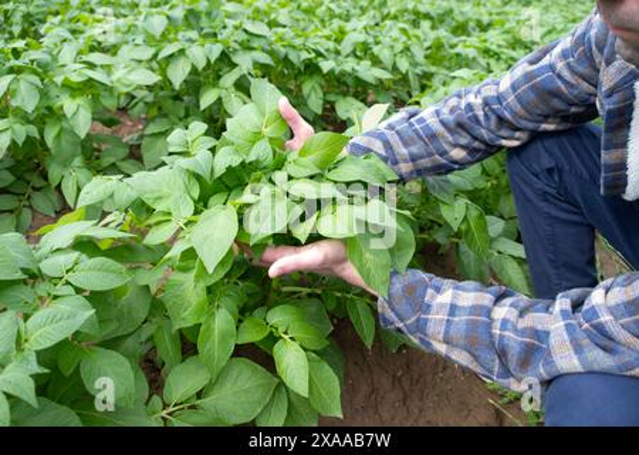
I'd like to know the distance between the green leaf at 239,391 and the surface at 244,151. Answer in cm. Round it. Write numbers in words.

thirty-six centimetres

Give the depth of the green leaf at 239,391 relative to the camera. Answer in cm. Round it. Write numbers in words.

one hundred forty-four centimetres

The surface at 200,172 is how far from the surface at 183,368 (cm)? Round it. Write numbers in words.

twenty-nine centimetres

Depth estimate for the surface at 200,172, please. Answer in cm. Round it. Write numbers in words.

one hundred forty-three centimetres

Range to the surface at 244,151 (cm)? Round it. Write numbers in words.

one hundred forty-seven centimetres

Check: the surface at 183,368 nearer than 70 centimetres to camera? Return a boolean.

false

